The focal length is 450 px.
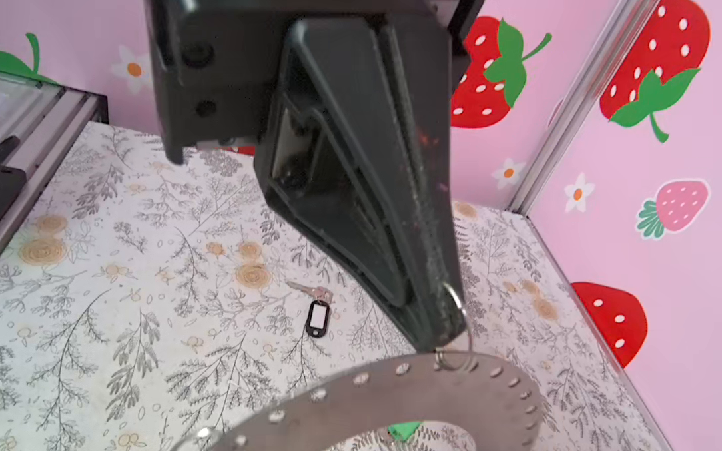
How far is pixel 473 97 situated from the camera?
2.473 ft

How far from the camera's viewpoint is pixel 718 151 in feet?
1.798

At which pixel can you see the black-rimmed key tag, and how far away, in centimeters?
[318,318], 47.8 centimeters

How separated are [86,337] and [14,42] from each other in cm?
46.7

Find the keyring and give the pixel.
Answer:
(403, 430)

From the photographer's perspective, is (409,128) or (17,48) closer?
(409,128)

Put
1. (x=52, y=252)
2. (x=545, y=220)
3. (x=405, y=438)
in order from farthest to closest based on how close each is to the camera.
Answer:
(x=545, y=220) > (x=52, y=252) > (x=405, y=438)

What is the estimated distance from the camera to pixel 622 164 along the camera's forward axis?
0.675 meters

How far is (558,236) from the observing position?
2.531ft

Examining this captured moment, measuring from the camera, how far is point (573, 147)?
77.8 centimetres

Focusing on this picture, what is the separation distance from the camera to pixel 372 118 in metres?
0.114

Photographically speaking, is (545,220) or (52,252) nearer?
(52,252)

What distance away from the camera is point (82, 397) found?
0.344m

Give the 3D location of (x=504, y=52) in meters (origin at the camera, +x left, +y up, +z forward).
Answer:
(-0.223, 0.246, 0.720)

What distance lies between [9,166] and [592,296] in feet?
2.553

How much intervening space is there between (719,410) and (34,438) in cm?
66.1

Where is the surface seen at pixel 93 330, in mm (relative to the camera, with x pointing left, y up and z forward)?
(236, -88, 392)

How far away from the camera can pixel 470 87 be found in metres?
0.743

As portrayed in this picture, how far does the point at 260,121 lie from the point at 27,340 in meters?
0.353
